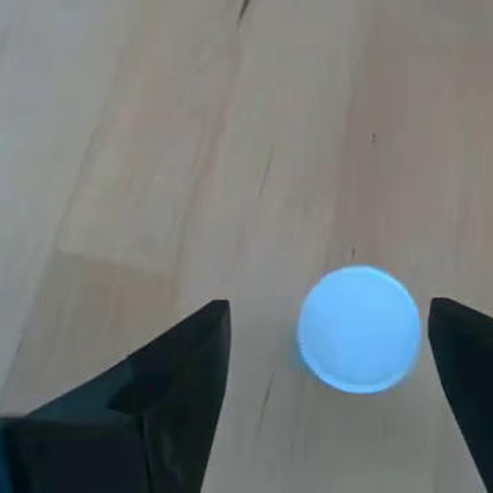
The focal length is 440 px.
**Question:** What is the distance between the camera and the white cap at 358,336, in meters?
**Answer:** 0.094m or so.

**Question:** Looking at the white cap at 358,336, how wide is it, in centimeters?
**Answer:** Around 2.6cm, I'd say.

